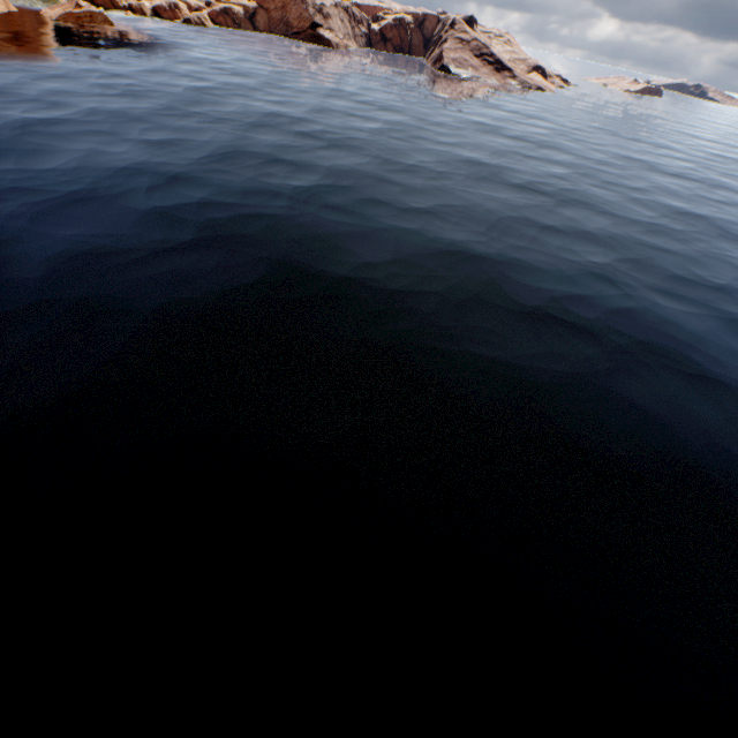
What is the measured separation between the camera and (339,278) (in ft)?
56.7

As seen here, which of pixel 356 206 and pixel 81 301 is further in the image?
pixel 356 206

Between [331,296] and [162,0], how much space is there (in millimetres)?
105932

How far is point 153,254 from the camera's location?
16422 mm

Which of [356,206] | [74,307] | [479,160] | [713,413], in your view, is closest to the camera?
[74,307]

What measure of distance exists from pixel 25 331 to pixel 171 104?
32113 mm

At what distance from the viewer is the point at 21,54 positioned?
3844cm

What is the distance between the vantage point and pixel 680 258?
1007 inches

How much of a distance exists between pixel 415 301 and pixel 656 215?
29.3 m

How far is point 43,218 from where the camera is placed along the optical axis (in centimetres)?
1714

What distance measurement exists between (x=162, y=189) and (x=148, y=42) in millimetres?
56339

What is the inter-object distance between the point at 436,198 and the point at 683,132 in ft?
278

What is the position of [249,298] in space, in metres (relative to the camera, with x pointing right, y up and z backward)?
(-4.92, 2.92, -15.21)

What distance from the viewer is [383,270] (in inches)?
725

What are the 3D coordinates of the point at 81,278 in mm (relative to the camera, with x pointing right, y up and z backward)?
(-11299, 3555, -14492)

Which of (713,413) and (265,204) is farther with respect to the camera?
(265,204)

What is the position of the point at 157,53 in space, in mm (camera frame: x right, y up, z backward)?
(-28833, 42975, -50281)

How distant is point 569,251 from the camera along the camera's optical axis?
23.5 metres

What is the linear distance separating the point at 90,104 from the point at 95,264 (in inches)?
1007

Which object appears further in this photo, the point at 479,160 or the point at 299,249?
the point at 479,160

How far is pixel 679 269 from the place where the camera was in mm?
24234

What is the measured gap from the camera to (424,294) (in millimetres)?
17422

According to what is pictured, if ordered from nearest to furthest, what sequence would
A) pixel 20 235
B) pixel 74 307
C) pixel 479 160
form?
1. pixel 74 307
2. pixel 20 235
3. pixel 479 160
